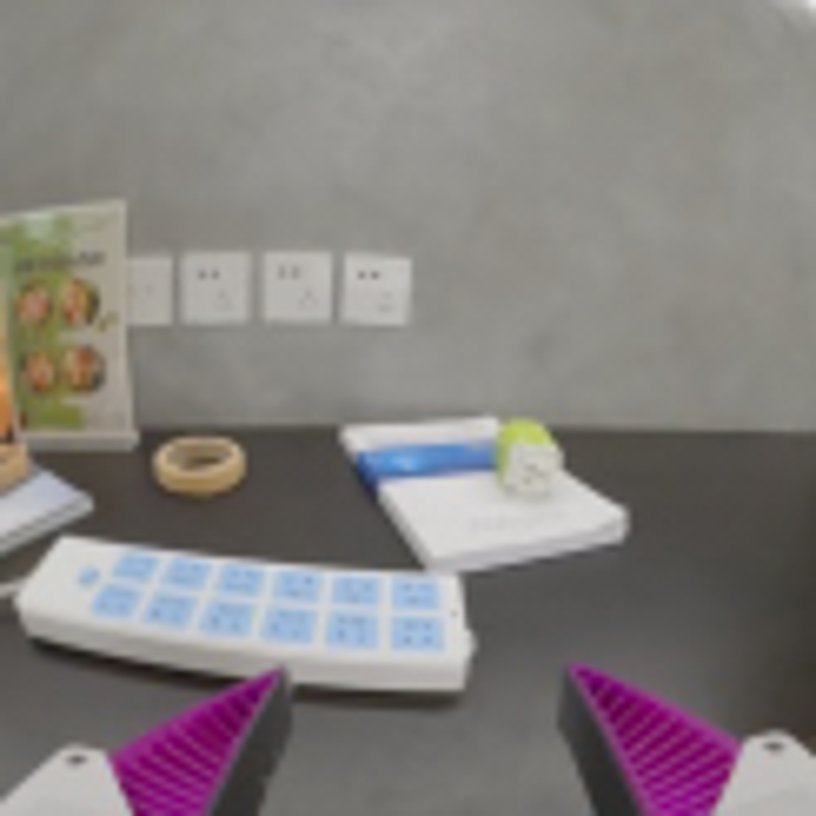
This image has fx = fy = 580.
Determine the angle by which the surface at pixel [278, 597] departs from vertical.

88°

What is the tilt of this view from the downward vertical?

71°

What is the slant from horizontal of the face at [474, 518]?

1°

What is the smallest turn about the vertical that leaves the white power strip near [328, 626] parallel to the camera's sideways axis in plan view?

0°

